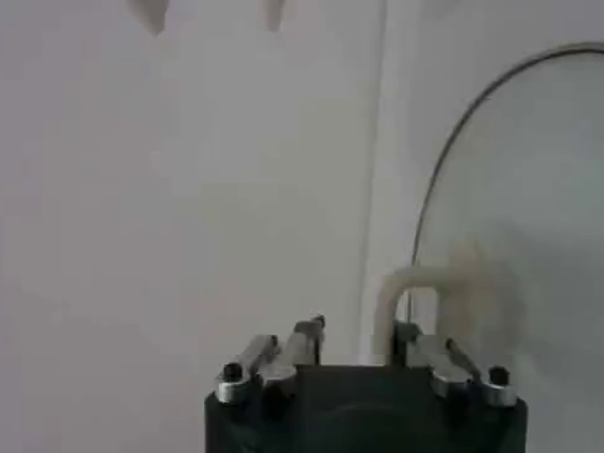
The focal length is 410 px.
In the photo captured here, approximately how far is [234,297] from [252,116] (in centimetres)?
24.4

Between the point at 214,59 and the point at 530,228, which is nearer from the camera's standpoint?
the point at 530,228

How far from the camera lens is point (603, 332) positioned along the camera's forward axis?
0.141 metres

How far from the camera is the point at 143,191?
53.4 cm

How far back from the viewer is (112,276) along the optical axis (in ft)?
1.837

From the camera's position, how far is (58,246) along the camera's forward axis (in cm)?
54.9

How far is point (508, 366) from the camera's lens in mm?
201

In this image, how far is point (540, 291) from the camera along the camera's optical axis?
176 mm

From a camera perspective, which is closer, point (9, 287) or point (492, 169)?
point (492, 169)

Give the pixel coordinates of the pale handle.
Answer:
[413,278]

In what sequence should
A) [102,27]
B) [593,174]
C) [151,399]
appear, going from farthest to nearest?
[151,399], [102,27], [593,174]

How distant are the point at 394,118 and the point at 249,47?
20.2cm

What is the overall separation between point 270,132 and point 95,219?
25.1 centimetres

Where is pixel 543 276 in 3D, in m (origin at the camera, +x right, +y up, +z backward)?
(0.109, -0.023, -0.175)

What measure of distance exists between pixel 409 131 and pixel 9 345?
23.36 inches

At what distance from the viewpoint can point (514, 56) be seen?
0.199 metres

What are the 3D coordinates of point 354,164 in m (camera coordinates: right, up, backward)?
(0.071, 0.081, -0.529)

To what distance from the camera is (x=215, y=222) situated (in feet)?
1.789
